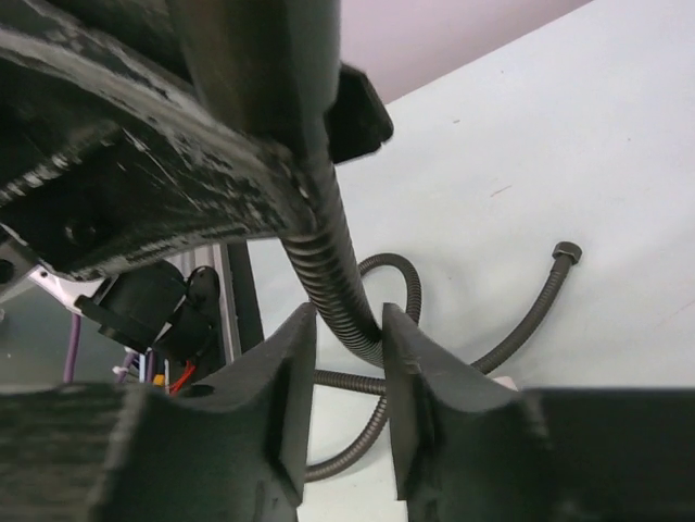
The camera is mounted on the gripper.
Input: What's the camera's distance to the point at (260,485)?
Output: About 6.5cm
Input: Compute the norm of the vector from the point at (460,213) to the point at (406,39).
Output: About 31.3cm
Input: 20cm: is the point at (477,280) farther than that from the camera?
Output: Yes
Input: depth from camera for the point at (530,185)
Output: About 47.4cm
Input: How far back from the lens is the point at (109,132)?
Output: About 7.5cm
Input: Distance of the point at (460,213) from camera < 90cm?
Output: Yes
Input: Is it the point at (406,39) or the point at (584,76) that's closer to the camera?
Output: The point at (584,76)
